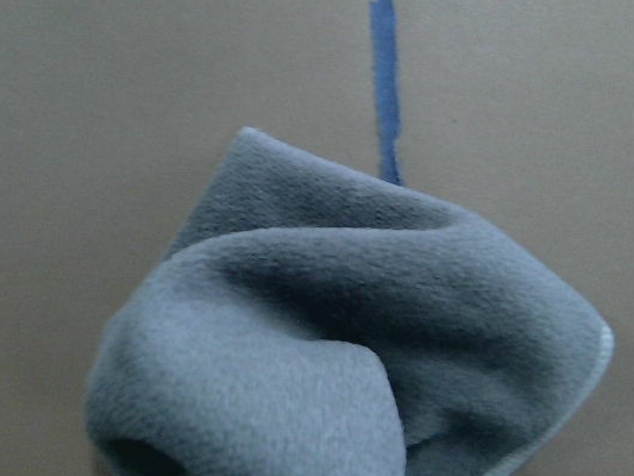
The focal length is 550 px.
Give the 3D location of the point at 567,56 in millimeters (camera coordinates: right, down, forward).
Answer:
(95, -68, 207)

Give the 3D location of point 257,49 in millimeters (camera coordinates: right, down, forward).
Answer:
(-23, -73, 213)

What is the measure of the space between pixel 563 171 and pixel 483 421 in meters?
0.095

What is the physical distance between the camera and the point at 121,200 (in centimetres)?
21.1

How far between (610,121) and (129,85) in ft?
0.602

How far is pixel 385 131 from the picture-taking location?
0.208m

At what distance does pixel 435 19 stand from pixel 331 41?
0.134 feet

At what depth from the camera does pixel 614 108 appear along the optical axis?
20.5cm

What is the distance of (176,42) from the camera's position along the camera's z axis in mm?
215

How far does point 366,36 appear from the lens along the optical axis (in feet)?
0.694

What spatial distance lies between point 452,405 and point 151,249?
0.122m

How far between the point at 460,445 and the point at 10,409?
0.545 feet

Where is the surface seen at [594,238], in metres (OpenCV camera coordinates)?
(0.102, 0.000, 0.202)

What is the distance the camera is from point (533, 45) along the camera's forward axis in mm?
208

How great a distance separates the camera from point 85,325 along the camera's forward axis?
0.682 feet

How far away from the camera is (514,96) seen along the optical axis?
0.207 metres

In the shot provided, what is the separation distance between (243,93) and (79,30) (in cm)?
7.1

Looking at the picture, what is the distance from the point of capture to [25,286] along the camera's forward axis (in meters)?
0.210
